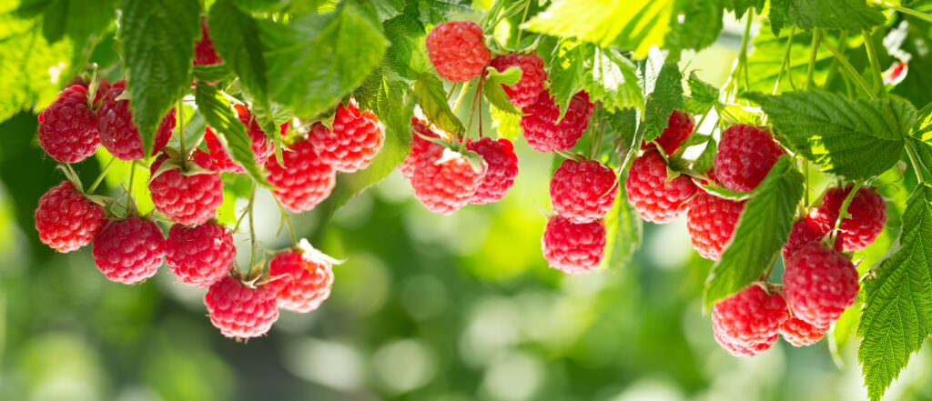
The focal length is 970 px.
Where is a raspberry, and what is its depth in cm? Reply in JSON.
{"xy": [819, 284], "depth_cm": 28.5}
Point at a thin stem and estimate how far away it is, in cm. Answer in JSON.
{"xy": [874, 64], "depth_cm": 32.0}
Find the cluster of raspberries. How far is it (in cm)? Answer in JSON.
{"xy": [198, 198], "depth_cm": 31.1}
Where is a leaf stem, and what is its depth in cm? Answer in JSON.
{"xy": [850, 69], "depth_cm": 31.9}
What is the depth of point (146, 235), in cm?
34.0
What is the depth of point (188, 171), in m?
0.309
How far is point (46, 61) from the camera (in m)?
0.244
